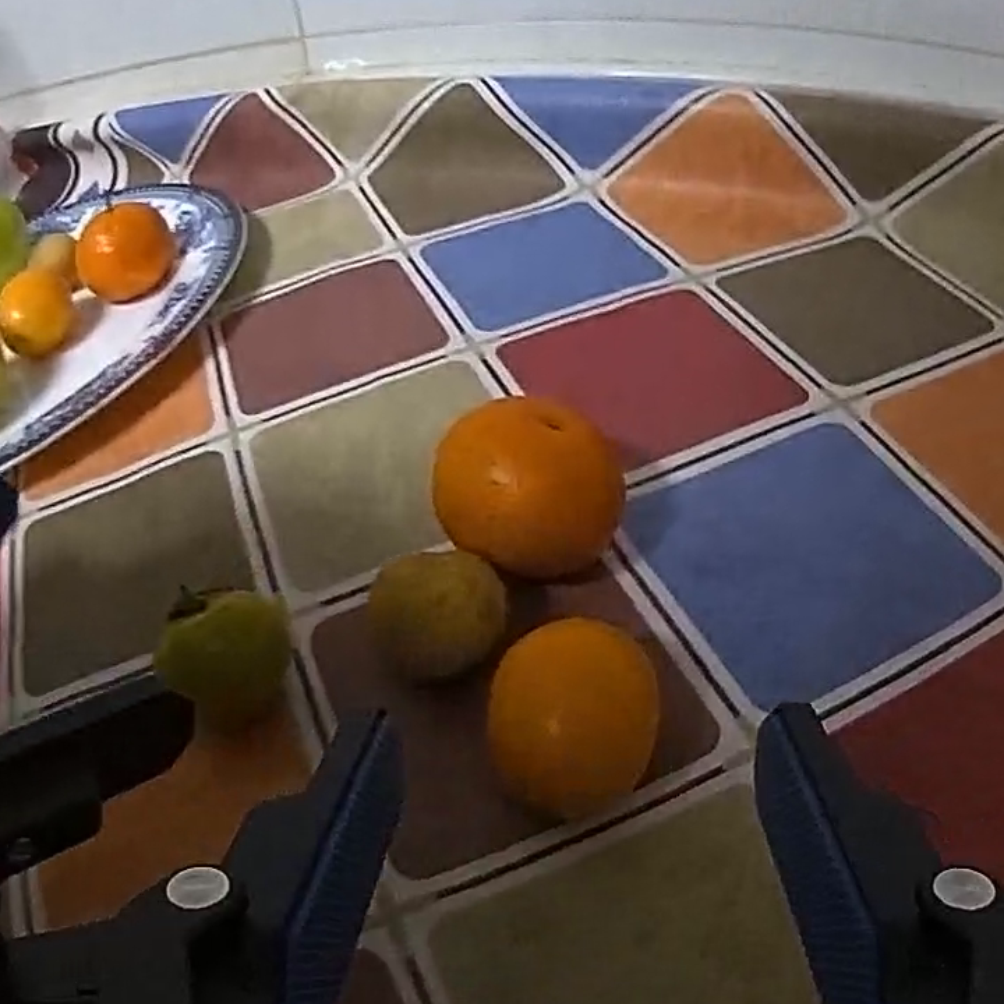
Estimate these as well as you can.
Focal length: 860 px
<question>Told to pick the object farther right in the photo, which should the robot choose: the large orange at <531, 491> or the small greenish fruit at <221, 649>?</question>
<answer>the large orange</answer>
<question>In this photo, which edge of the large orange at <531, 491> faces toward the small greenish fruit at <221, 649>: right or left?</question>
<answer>left</answer>
